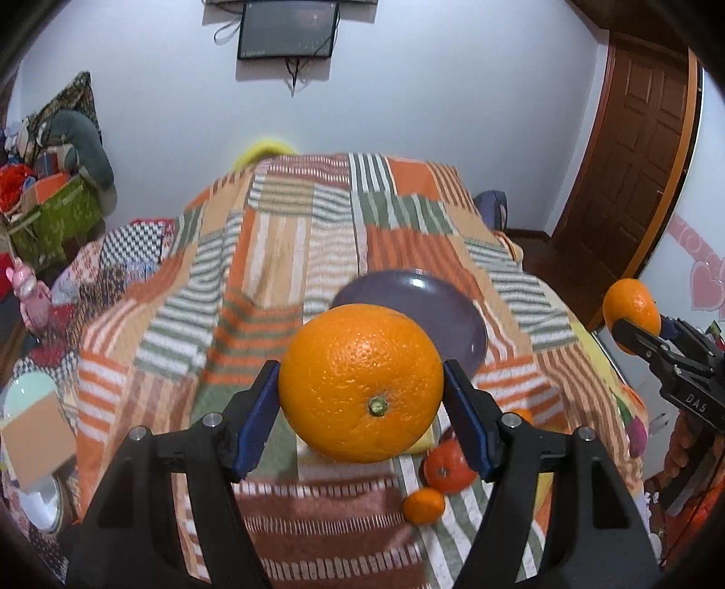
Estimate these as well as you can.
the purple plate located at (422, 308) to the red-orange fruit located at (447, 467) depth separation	17 centimetres
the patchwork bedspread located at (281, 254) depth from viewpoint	41 centimetres
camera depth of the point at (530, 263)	169 centimetres
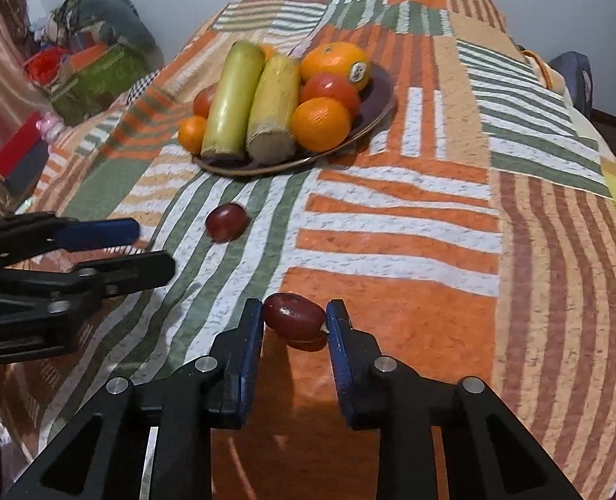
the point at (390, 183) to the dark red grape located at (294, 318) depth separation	7 centimetres
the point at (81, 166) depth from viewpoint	27 centimetres
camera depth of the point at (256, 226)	18 centimetres
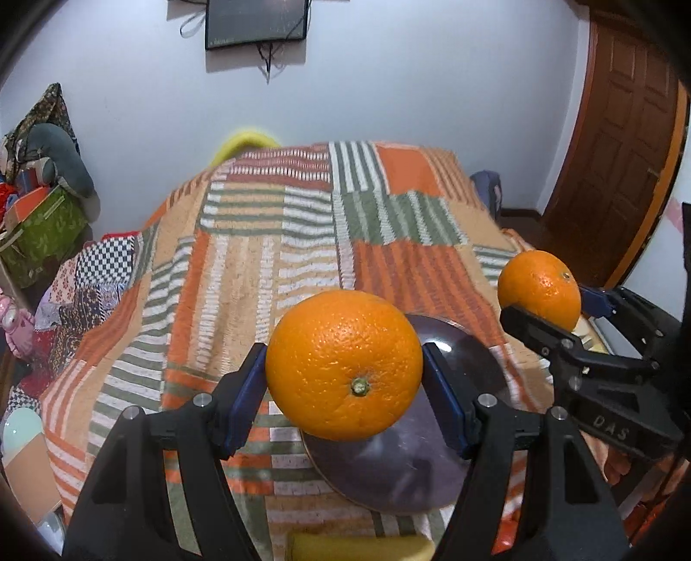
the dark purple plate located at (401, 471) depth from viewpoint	17 centimetres
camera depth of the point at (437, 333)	25 centimetres
